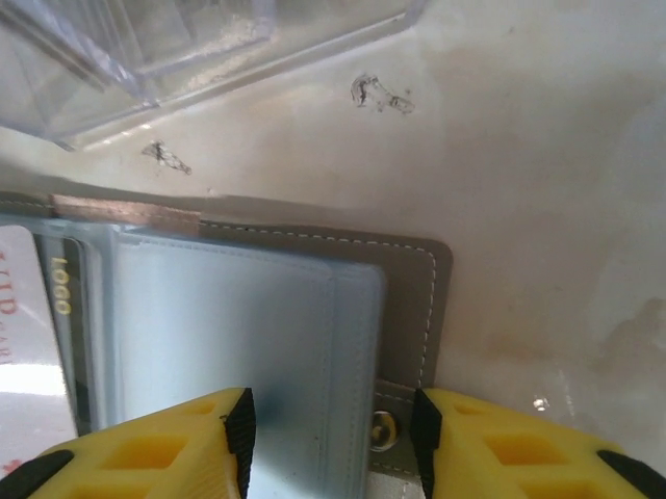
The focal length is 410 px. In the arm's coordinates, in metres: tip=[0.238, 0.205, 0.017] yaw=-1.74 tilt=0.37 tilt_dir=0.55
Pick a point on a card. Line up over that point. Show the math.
Card: at (35, 411)
Going straight down, the gripper lands at: (335, 408)
Gap right in the image ≈ -0.085 m
Gap up in the image ≈ -0.012 m
Image right, in the arm's axes = (cos(yaw), sin(yaw)) = (cos(-1.74), sin(-1.74)) = (-0.168, -0.986)
Image up, in the arm's axes = (-sin(yaw), cos(yaw)) = (0.986, -0.168)
Move = gap right · image right + gap up · image up = -0.085 · (-0.168, -0.986) + (-0.012) · (0.986, -0.168) = (0.002, 0.086) m
New position = tip + move = (0.238, 0.205) + (0.002, 0.086) = (0.240, 0.291) m
Distance to move = √(0.002² + 0.086²) = 0.086 m
Already lined up (within 0.02 m)? 0.086 ≥ 0.02, so no
